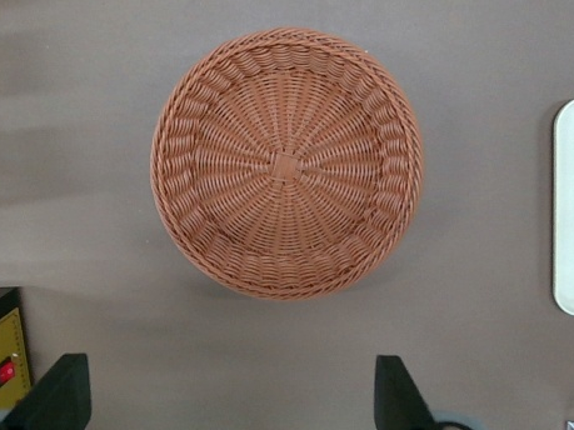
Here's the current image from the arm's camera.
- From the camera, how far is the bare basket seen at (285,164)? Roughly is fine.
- 56 cm.
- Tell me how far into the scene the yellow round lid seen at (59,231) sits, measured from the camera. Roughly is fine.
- I can't tell, because I don't see any yellow round lid.
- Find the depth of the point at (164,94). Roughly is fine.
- 56 cm.
